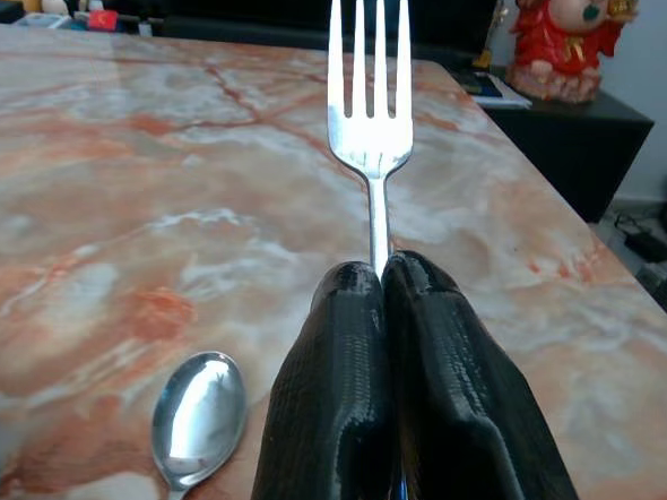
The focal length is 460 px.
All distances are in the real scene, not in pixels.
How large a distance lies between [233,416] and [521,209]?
313 mm

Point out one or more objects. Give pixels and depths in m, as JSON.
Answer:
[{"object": "fork", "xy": [371, 144], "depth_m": 0.131}, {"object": "spoon", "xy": [199, 413], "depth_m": 0.201}]

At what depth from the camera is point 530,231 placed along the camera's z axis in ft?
1.240

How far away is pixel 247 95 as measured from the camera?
577 millimetres

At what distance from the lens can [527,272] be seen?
333 millimetres

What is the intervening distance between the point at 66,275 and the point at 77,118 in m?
0.261

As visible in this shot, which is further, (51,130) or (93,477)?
(51,130)

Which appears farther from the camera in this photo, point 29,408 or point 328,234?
point 328,234

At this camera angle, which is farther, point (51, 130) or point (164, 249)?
point (51, 130)

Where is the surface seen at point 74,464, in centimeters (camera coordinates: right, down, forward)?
(-11.1, 9.2, 20.0)

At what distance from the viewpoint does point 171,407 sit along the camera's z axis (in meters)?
0.206

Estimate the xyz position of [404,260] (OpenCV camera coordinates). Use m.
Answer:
(0.015, 0.002, 0.093)

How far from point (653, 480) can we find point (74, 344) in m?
0.301

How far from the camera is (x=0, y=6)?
1.056m

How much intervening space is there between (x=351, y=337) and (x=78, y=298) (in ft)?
0.857

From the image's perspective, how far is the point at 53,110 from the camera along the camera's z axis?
0.490 meters

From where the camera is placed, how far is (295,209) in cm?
37.3

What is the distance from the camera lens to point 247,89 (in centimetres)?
59.3
